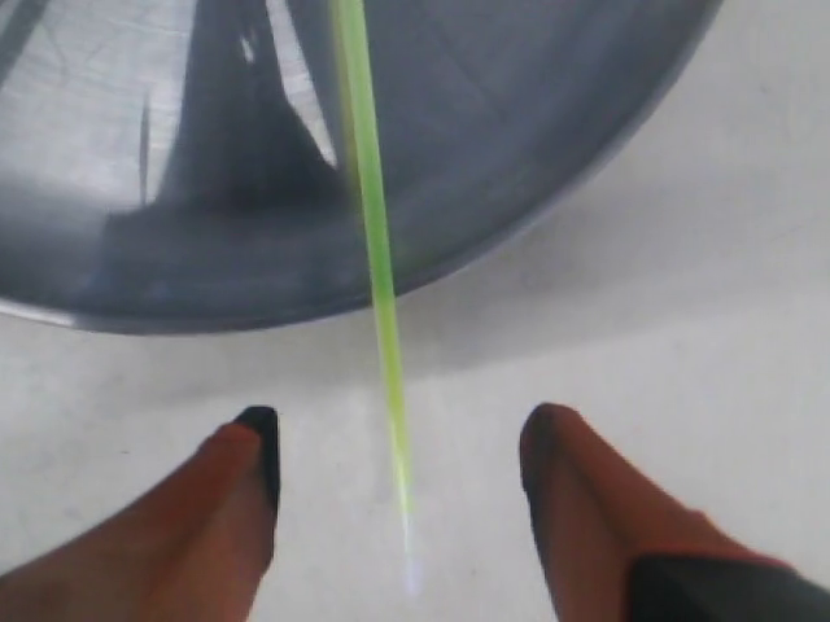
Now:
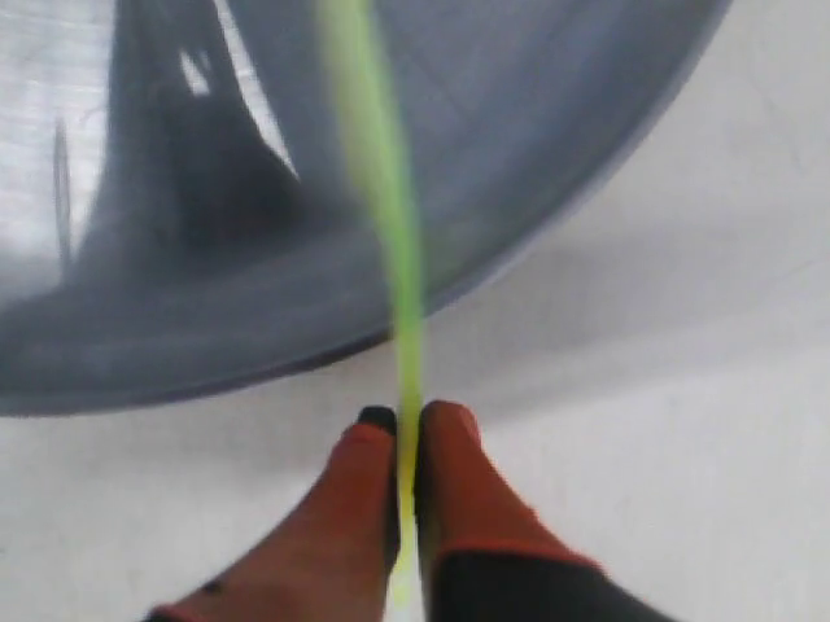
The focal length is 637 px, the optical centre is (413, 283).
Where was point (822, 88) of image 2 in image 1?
[804, 70]
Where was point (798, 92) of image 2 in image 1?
[781, 73]
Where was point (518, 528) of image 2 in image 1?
on the gripper
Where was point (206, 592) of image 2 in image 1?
on the gripper
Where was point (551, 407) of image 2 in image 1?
[562, 346]
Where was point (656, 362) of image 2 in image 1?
[655, 309]
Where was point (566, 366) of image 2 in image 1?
[574, 310]
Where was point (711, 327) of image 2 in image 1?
[704, 280]
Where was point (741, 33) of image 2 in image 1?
[728, 22]
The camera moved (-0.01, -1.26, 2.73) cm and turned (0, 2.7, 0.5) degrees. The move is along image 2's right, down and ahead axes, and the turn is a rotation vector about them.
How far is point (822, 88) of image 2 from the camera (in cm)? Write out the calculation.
In image 1: (804, 70)
Lens distortion: small
With the camera's turn undone = (804, 70) rotated by (0, -2.7, -0.5) degrees = (762, 73)
Parallax in x = 762 - 822 = -60 px
Pixels from centre = 762 - 413 = 349 px
Depth = (focal length * move right - pixels from centre * move ahead) / parallax = (637 * (-0.01) - 349 * 2.73) / (-60) = (-6.37 - 952.77) / (-60) = -959.14 / (-60) = 16.0 cm
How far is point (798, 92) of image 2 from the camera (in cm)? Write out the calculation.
In image 1: (781, 73)
Lens distortion: small
With the camera's turn undone = (781, 73) rotated by (0, -2.7, -0.5) degrees = (740, 75)
Parallax in x = 740 - 798 = -58 px
Pixels from centre = 740 - 413 = 327 px
Depth = (focal length * move right - pixels from centre * move ahead) / parallax = (637 * (-0.01) - 327 * 2.73) / (-58) = (-6.37 - 892.71) / (-58) = -899.08 / (-58) = 15.5 cm
